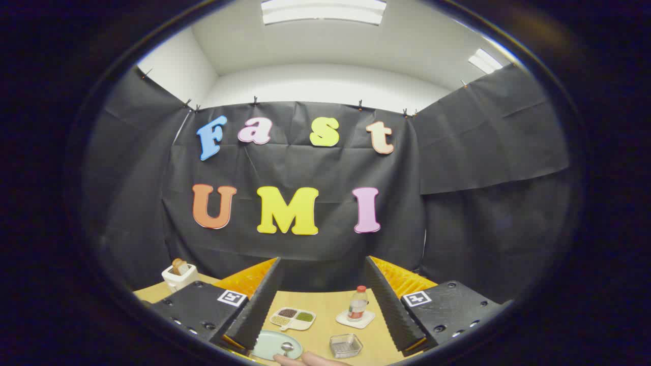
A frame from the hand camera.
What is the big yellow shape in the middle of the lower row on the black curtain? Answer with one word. Letter
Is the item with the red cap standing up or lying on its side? It is standing upright.
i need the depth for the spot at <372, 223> 91.9 centimetres.
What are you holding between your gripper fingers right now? I'm not holding anything; my gripper is open and empty.
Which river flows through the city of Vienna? The Danube
